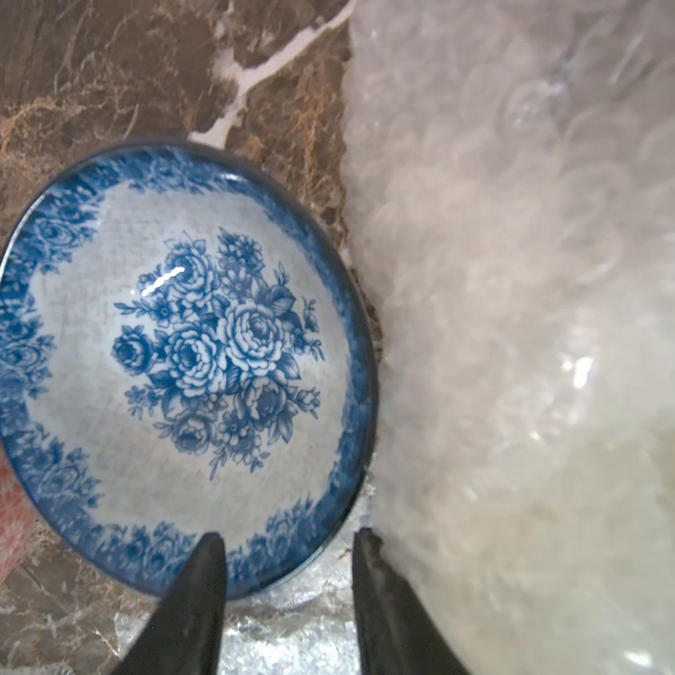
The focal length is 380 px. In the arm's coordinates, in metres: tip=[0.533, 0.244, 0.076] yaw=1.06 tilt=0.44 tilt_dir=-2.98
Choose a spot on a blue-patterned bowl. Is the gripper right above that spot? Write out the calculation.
Blue-patterned bowl: at (184, 371)
Spot straight below the gripper: (294, 545)
Error right in the picture ≈ -0.056 m
Error up in the picture ≈ 0.030 m
Picture right, in the arm's axes = (cos(yaw), sin(yaw)) = (cos(1.06), sin(1.06)) = (0.489, 0.872)
Picture up, in the arm's axes = (-sin(yaw), cos(yaw)) = (-0.872, 0.489)
Move = error right · picture right + error up · picture up = -0.056 · (0.489, 0.872) + 0.030 · (-0.872, 0.489) = (-0.054, -0.034) m
New position = tip + move = (0.533, 0.244) + (-0.054, -0.034) = (0.479, 0.210) m
Distance to move = √((-0.054)² + (-0.034)²) = 0.064 m
Lined up (within 0.02 m)? 0.064 ≥ 0.02, so no
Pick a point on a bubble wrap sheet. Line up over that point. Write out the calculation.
Bubble wrap sheet: at (589, 158)
Spot straight below the gripper: (294, 545)
Error right in the picture ≈ 0.048 m
Error up in the picture ≈ 0.077 m
Picture right, in the arm's axes = (cos(yaw), sin(yaw)) = (cos(1.06), sin(1.06)) = (0.489, 0.872)
Picture up, in the arm's axes = (-sin(yaw), cos(yaw)) = (-0.872, 0.489)
Move = error right · picture right + error up · picture up = 0.048 · (0.489, 0.872) + 0.077 · (-0.872, 0.489) = (-0.044, 0.080) m
New position = tip + move = (0.533, 0.244) + (-0.044, 0.080) = (0.489, 0.324) m
Distance to move = √((-0.044)² + 0.080²) = 0.091 m
Already lined up (within 0.02 m)? 0.091 ≥ 0.02, so no
